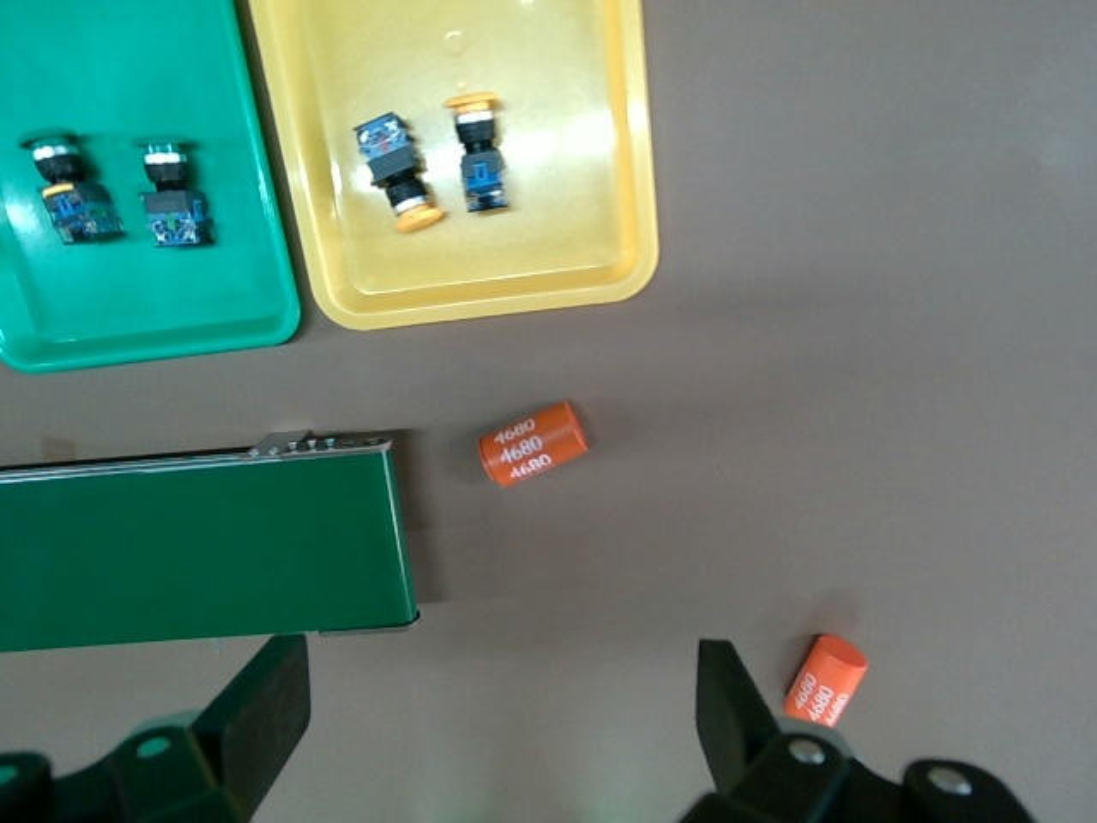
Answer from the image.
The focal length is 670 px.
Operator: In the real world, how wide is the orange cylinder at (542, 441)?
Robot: ~44 millimeters
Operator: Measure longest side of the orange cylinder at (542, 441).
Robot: ~83 millimeters
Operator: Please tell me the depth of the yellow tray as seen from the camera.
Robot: ~519 millimeters
